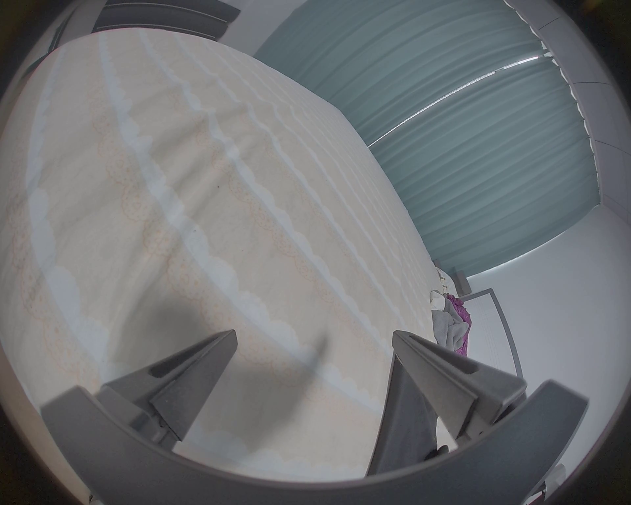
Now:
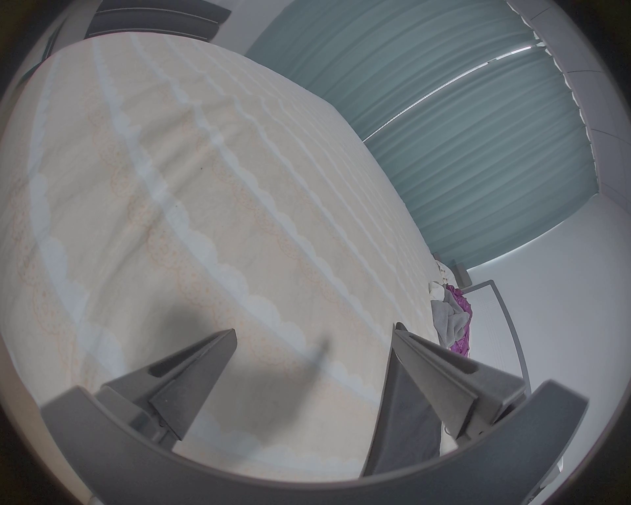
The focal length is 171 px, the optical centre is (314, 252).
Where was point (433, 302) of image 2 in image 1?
[434, 312]
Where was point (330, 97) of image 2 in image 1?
[337, 101]
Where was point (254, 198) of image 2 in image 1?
[271, 217]
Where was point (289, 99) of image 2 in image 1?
[299, 105]
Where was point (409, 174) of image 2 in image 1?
[413, 181]
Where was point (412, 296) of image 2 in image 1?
[415, 308]
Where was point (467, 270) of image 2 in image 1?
[467, 278]
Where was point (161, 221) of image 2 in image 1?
[179, 248]
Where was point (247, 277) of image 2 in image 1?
[268, 303]
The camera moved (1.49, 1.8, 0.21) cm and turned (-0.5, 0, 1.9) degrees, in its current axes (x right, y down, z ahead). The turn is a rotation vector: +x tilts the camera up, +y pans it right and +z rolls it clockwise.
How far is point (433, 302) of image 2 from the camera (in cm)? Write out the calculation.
Same point in image 1: (434, 312)
Lens distortion: too large to triangulate
Estimated depth ≈ 48.8 cm
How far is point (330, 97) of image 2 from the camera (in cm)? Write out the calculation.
Same point in image 1: (337, 101)
Lens distortion: too large to triangulate
Estimated depth ≈ 116.8 cm
